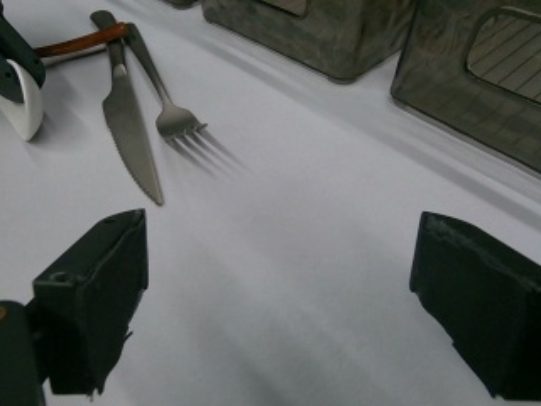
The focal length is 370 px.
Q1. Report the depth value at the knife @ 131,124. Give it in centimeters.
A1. about 21.0cm

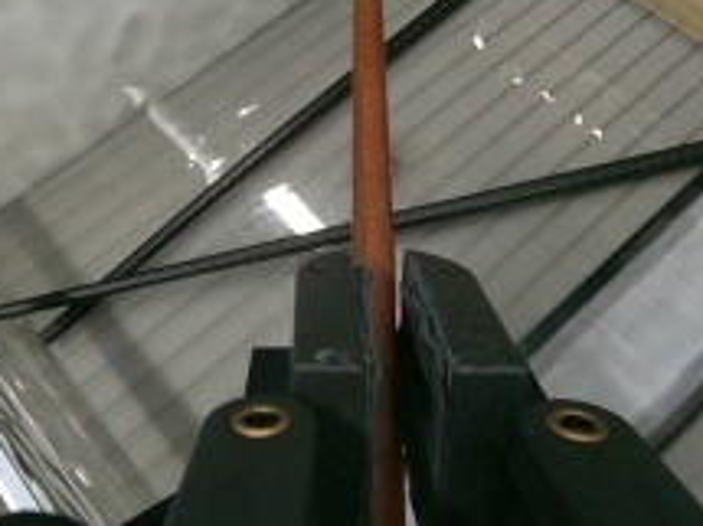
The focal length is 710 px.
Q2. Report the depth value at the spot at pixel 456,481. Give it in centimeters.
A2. about 7.5cm

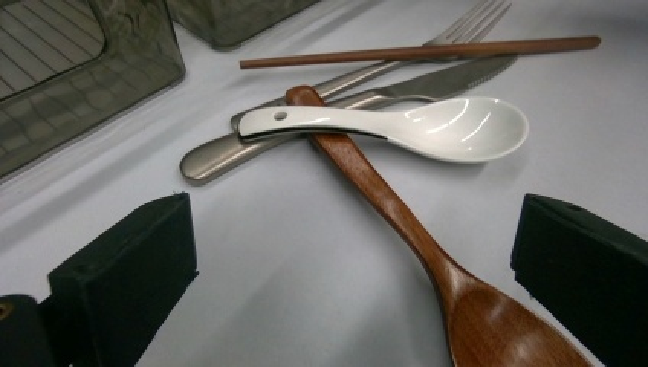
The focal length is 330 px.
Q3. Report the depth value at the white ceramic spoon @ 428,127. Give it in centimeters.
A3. about 16.2cm

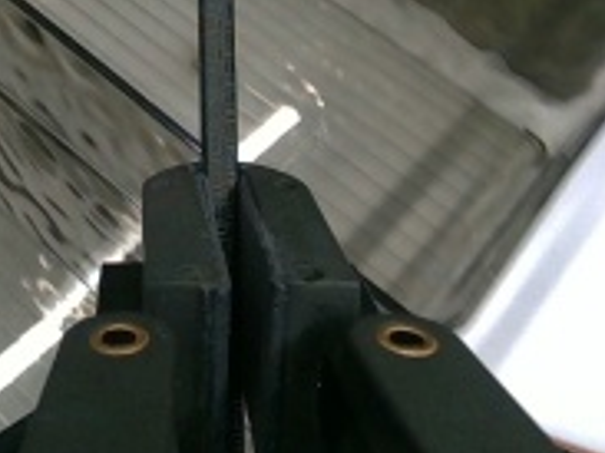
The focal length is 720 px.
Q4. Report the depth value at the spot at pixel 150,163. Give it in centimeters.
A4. about 20.6cm

